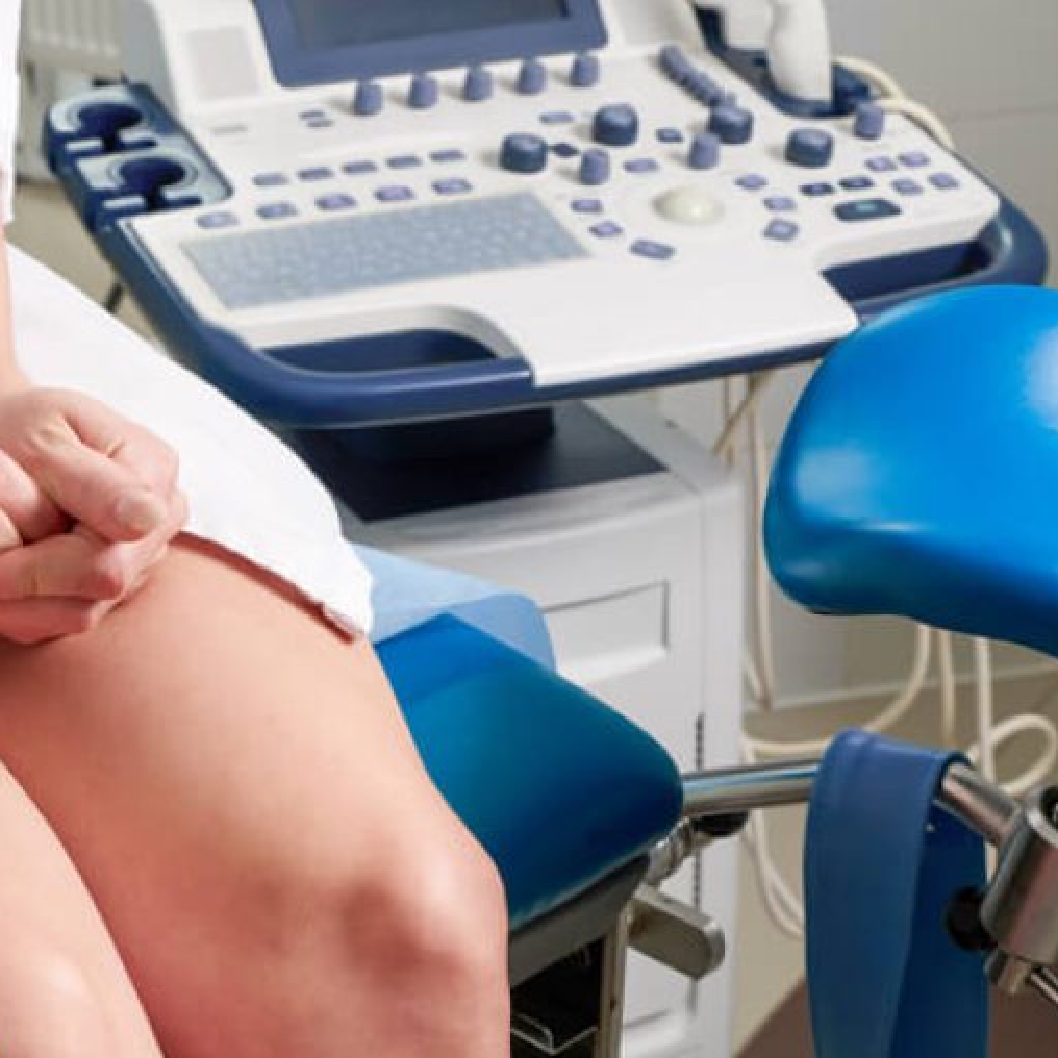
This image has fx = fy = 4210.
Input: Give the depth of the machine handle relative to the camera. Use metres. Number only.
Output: 2.1
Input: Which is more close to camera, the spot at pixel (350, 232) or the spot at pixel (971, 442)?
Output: spot at pixel (971, 442)
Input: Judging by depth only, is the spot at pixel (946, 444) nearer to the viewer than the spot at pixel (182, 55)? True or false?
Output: true
